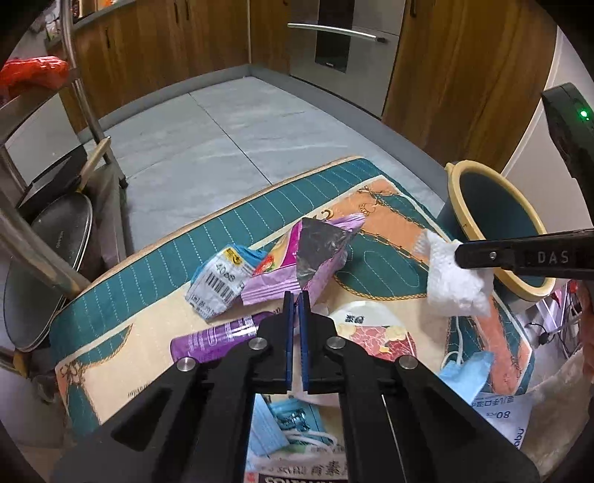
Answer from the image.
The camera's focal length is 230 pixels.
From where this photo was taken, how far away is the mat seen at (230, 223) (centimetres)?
23 cm.
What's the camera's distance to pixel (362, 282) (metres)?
0.21 m.
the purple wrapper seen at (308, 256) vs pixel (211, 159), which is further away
Pixel (211, 159).
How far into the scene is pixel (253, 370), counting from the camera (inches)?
3 in.
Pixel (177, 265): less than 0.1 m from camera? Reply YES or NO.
NO.
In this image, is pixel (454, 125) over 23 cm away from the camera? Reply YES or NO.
YES.
